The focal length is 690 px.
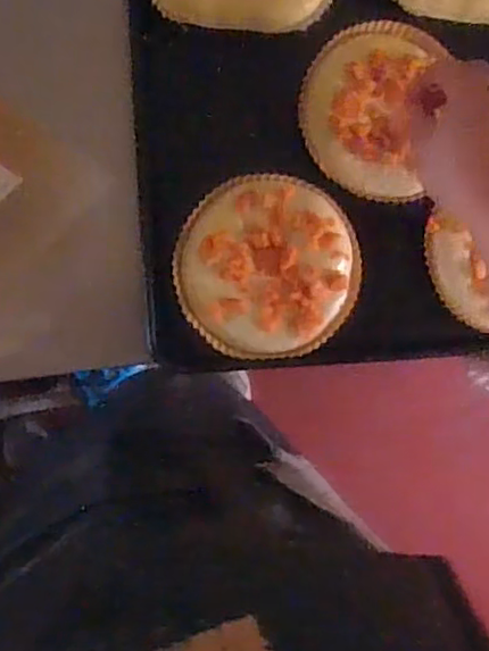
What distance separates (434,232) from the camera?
1.918 ft

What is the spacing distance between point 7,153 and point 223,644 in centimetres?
45.2

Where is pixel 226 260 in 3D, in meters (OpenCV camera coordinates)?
(-0.014, -0.054, 0.554)

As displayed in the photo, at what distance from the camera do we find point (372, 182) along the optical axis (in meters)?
0.57

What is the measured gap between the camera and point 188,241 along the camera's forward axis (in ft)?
1.84

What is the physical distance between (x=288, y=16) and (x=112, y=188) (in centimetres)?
22.3

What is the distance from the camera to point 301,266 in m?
0.56

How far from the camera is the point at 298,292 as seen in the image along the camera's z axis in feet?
1.85

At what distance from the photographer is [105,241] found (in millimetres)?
647

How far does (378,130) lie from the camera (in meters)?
0.57

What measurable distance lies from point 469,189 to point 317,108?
0.535 ft

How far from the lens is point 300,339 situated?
0.57 m

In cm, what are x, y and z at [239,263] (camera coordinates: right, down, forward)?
(-0.4, -5.2, 55.4)

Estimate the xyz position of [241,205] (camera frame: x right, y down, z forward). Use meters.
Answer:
(-0.002, -0.100, 0.557)

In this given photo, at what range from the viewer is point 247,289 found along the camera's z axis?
561 millimetres

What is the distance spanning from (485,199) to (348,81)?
17.6 centimetres

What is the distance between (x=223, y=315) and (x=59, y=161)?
0.21 meters

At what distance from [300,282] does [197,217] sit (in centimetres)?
10.0
